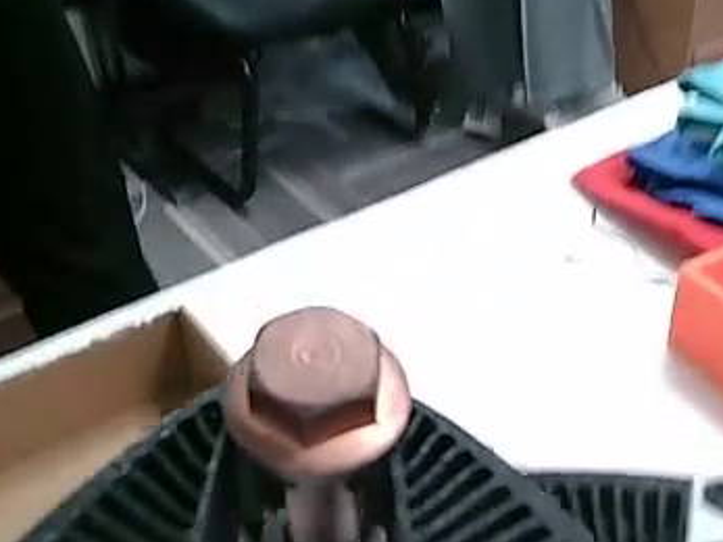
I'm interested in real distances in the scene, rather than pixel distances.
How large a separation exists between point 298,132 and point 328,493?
1.885 metres

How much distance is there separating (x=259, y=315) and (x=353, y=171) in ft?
4.369

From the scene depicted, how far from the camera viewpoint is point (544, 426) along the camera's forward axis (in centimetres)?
44.7

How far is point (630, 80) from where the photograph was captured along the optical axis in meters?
1.878

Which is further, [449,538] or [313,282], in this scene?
[313,282]

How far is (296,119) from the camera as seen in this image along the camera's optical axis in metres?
2.014

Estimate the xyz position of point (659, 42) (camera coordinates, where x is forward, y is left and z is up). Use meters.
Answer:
(1.792, -0.571, 0.437)

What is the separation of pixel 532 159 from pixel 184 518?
55.6 cm

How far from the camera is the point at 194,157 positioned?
73.58 inches

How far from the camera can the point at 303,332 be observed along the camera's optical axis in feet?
0.393

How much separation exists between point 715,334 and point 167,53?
1.559 metres

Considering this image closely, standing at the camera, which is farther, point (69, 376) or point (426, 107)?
point (426, 107)

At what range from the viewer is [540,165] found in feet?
2.067

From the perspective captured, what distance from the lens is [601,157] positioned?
63.3cm

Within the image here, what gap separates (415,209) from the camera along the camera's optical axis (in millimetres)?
595

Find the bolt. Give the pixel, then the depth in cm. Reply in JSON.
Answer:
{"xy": [317, 378], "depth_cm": 11.5}

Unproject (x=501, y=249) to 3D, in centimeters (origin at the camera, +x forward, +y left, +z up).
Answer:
(55.9, -8.3, 1.3)

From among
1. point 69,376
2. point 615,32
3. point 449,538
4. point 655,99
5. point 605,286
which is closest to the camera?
point 449,538
